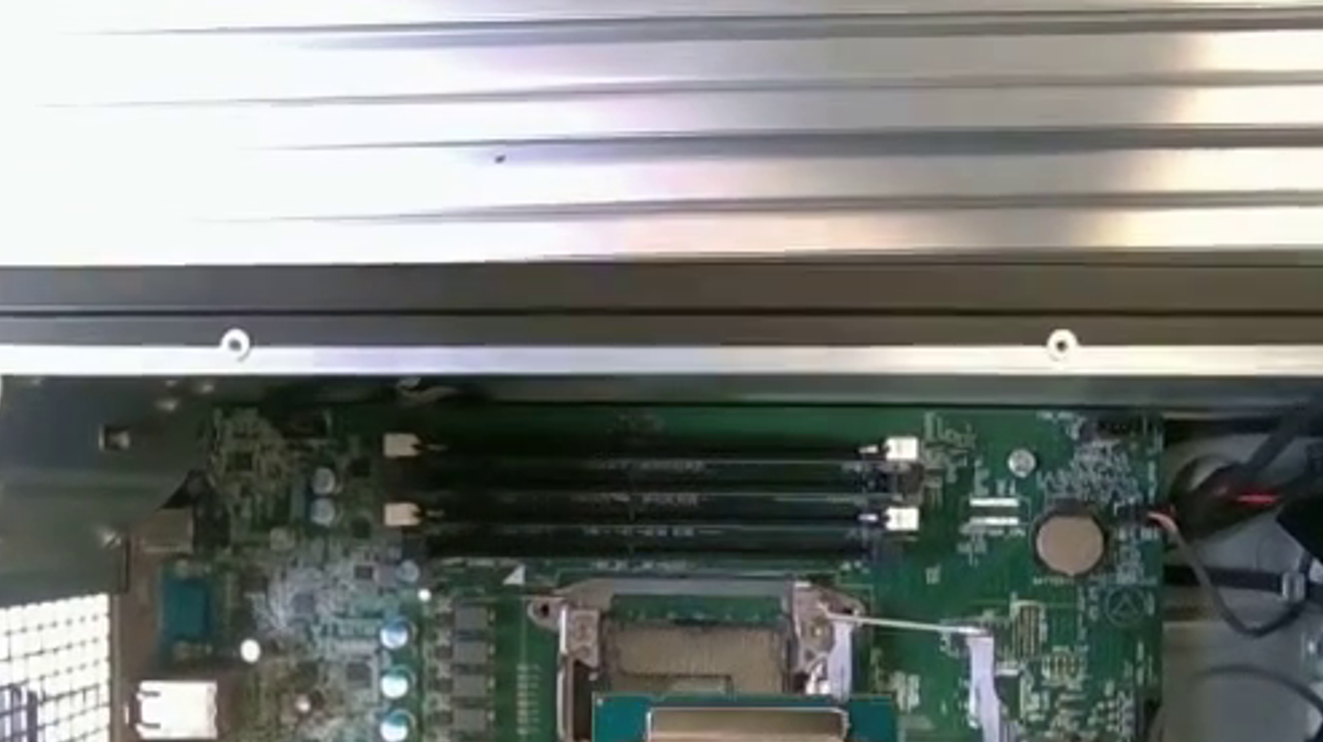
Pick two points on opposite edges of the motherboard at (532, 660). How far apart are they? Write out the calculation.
Physical size ≈ 30.3 cm
Endpoints: (155, 657), (1157, 666)
Apparent size = sqrt((1157 - 155)^2 + (666 - 657)^2) = 1002 px
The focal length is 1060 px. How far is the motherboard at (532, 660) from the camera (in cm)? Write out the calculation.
Depth = focal length * physical size / apparent size = 1060 * 30.3 / 1002 = 32.1 cm
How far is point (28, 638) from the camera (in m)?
0.26
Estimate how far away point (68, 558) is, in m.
0.25
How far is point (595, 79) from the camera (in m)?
0.35
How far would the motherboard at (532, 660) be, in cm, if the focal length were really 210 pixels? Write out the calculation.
Depth = focal length * physical size / apparent size = 210 * 30.3 / 1002 = 6.4 cm
